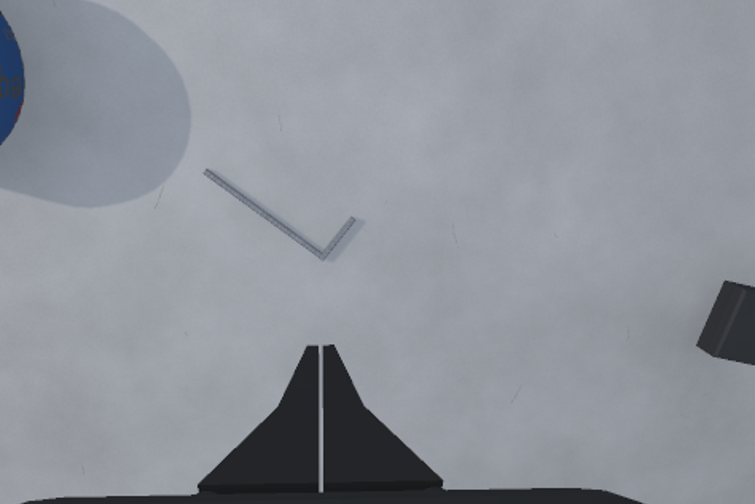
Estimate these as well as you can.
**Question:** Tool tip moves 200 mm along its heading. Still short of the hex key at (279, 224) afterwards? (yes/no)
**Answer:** no

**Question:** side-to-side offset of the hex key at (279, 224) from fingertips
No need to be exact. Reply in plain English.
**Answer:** Laterally, the hex key at (279, 224) lies away from the gripper tips by 19 mm to the left.

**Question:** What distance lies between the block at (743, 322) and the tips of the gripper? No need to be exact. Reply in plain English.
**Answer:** Measured at the fingertips, my distance to the block at (743, 322) is 242 mm.

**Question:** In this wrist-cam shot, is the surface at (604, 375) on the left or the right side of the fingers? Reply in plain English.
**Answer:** Relative to the gripper, the surface at (604, 375) is on the right.

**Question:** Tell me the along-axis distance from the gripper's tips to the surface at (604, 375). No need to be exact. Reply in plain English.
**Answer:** To be level with the surface at (604, 375), the gripper must still advance 99 mm.

